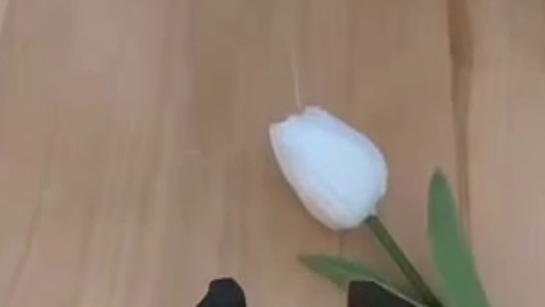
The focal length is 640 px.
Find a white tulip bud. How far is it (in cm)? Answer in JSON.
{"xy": [331, 161], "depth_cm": 22.4}
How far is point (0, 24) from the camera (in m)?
0.26
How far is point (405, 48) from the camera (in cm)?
28.3
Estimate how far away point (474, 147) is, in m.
0.27
